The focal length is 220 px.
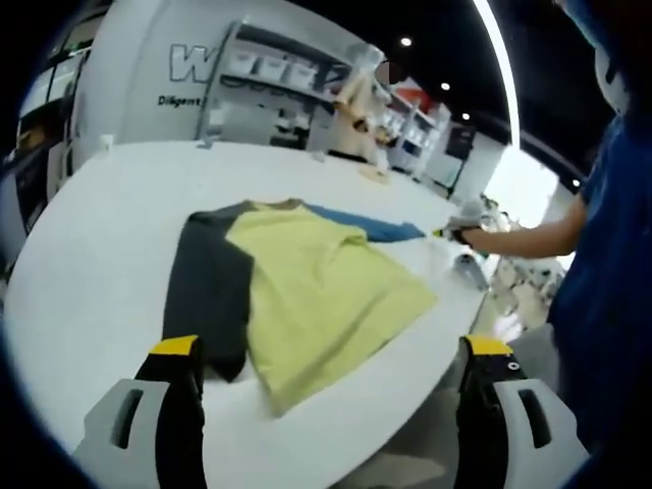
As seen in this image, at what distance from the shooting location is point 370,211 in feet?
2.272

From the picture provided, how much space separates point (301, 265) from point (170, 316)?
0.696 ft

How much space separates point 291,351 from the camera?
212 mm

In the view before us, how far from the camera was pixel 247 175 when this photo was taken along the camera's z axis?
24.11 inches

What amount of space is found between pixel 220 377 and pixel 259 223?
285mm

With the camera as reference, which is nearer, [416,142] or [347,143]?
[347,143]

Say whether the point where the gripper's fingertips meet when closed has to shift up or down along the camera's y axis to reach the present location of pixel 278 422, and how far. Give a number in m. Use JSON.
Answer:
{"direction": "down", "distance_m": 0.113}

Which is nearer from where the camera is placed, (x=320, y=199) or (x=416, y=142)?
(x=320, y=199)

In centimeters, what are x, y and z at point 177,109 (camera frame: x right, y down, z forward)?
(-173.7, -152.9, 162.8)

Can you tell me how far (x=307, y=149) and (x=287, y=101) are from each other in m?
0.930

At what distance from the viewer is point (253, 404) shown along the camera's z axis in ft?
0.498

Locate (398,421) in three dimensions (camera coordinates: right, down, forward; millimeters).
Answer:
(75, 196, 172)

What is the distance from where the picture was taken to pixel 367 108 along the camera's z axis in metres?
1.346

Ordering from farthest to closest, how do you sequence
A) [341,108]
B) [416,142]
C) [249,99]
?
1. [416,142]
2. [249,99]
3. [341,108]

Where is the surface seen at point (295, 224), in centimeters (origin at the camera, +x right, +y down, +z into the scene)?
(-7.2, -4.1, 44.0)

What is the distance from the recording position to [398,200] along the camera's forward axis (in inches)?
38.55

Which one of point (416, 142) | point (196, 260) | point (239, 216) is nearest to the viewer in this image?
point (196, 260)

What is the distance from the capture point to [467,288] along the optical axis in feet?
1.564

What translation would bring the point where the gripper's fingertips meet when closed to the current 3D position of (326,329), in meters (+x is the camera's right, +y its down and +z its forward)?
(-0.003, 0.055, 0.130)

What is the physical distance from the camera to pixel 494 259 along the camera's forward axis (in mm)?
789

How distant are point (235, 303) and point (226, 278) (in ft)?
0.133

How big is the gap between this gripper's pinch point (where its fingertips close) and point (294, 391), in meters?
0.111

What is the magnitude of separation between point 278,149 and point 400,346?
1.118 m

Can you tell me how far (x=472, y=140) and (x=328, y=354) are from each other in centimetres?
218.9

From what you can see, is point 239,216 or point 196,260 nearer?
point 196,260

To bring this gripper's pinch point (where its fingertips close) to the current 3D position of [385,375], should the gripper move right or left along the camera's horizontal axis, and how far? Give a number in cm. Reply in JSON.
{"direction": "right", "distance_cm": 6.9}

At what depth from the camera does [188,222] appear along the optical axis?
1.039 ft
